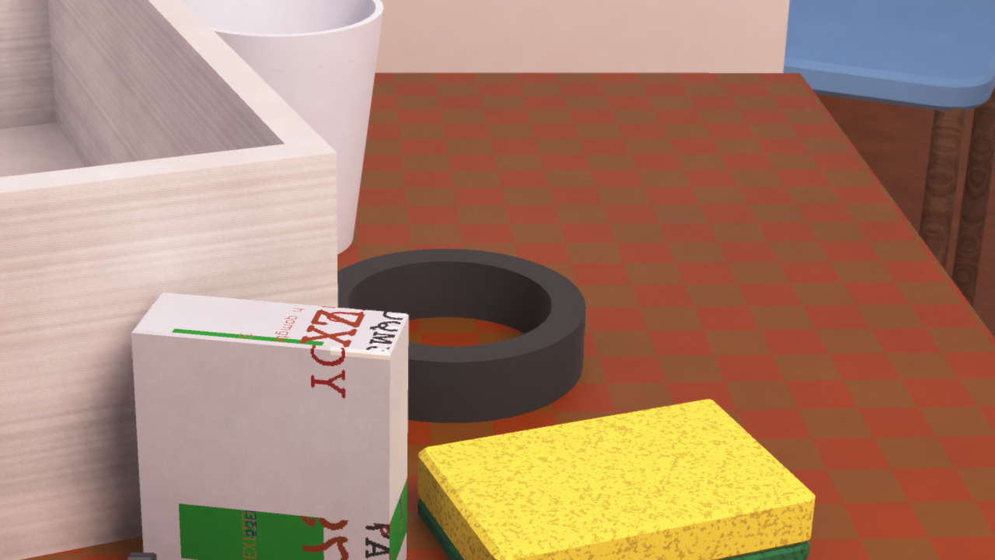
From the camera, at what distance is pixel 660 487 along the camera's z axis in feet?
1.933

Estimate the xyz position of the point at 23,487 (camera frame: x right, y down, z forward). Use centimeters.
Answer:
(-14.3, 6.3, 57.8)

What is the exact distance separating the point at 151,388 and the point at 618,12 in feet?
2.070

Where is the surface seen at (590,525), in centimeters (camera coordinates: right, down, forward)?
(2.8, 7.3, 56.8)

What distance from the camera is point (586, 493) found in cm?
58.5

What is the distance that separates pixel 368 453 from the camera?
547mm

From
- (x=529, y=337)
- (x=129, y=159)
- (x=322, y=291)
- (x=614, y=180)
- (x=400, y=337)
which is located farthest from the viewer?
(x=614, y=180)

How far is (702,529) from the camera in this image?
57.6 cm

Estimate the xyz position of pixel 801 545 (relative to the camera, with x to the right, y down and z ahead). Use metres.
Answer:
(0.095, 0.083, 0.595)

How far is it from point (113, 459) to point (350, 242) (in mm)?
250

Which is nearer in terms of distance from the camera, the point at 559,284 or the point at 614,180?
the point at 559,284

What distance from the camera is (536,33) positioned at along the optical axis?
112.8 centimetres

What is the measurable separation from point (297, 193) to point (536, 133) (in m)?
0.391

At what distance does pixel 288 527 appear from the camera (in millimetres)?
561

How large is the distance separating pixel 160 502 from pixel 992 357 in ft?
1.110

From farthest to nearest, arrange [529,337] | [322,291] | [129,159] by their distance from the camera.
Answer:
[129,159], [529,337], [322,291]

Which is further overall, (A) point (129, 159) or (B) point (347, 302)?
(A) point (129, 159)

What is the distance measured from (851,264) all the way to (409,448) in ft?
0.817

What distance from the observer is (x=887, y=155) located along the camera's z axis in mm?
2846

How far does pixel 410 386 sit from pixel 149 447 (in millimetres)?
134

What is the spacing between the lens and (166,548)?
570 mm

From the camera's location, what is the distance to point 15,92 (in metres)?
0.929
